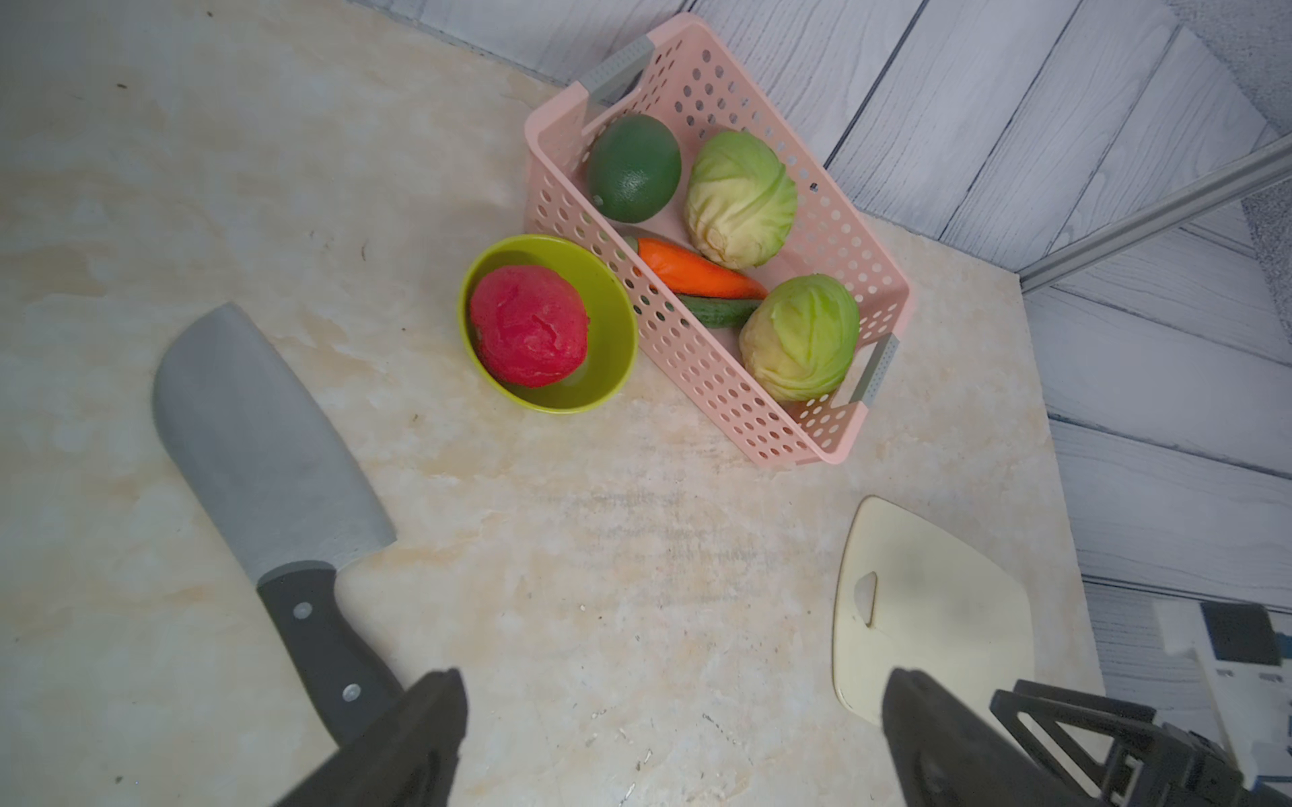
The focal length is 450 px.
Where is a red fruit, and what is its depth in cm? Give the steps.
Position in the image: (527, 309)
Edges: (476, 327), (588, 324)
Span in pixels = sqrt((588 - 476)^2 + (327 - 324)^2) = 112 px
True span ≈ 6.3 cm
Distance = focal length * true span / span in pixels = 450 * 6.3 / 112 = 25.3 cm
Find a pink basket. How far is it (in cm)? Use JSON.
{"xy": [697, 91], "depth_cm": 38.7}
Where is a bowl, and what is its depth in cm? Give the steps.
Position in the image: (594, 382)
Edges: (521, 404), (574, 243)
Span in pixels = sqrt((574 - 521)^2 + (404 - 243)^2) = 169 px
True span ≈ 10.5 cm
Distance = focal length * true span / span in pixels = 450 * 10.5 / 169 = 28.0 cm
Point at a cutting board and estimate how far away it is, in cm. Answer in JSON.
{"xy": [930, 609], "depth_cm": 44.9}
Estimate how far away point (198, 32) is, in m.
0.274
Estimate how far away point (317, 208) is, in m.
0.282
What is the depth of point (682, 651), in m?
0.326
